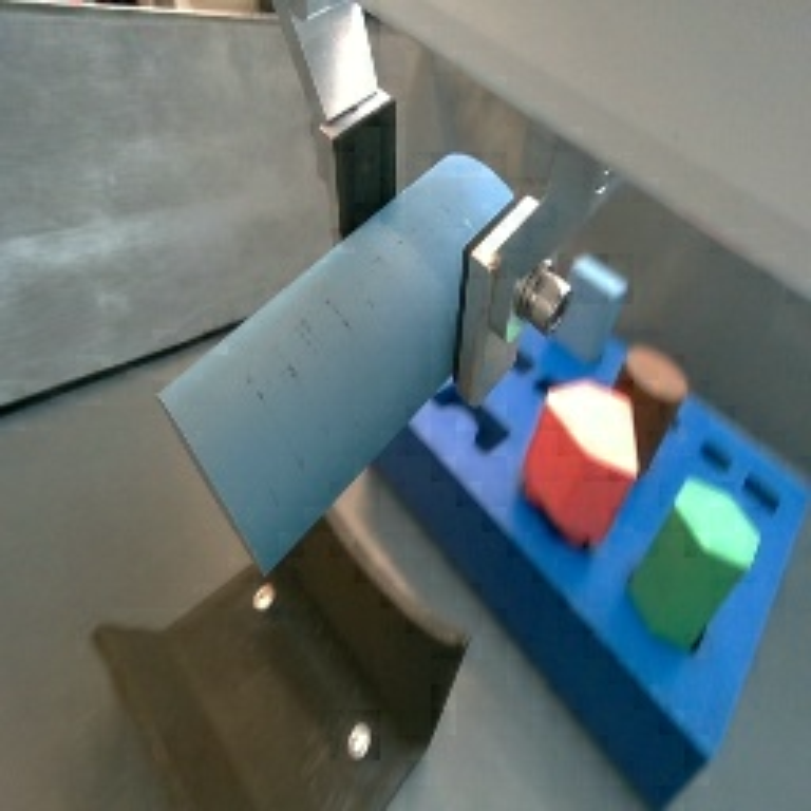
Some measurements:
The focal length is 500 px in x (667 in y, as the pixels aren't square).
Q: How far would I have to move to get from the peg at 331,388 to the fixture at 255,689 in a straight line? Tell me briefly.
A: The distance is about 6.8 in.
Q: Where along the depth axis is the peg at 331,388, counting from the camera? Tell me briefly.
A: 4.6 in, roughly.
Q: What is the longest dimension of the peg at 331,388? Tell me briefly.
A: 4.1 in or so.
